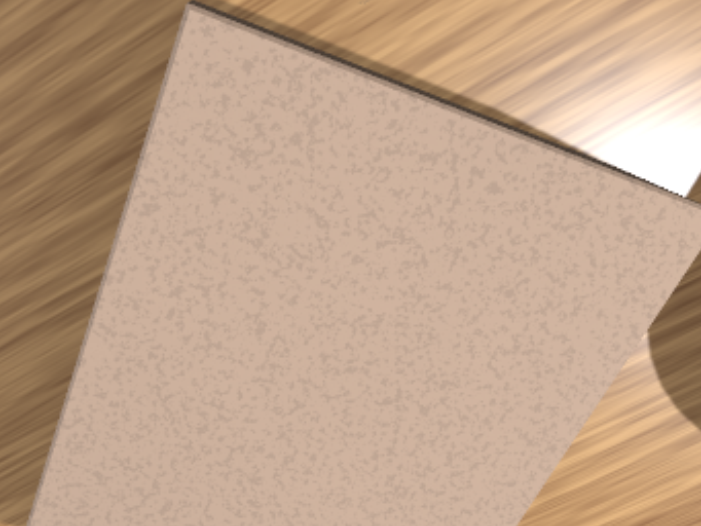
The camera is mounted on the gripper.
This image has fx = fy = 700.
Q: I want to know how far the box at (329, 356) is from the camera.
Options: 85.5 cm | 26.0 cm | 14.3 cm | 47.1 cm
A: 14.3 cm
Q: What depth does the camera see the spot at (315, 97) at?
Options: 25.7 cm | 12.4 cm
A: 12.4 cm
Q: how far away is the spot at (66, 342) from the box at (329, 356)
Options: 1.1 cm | 2.1 cm | 7.7 cm | 4.0 cm
A: 7.7 cm
Q: Which object, the spot at (652, 95) or the spot at (114, 83), has more distance to the camera?
Options: the spot at (114, 83) | the spot at (652, 95)
A: the spot at (652, 95)
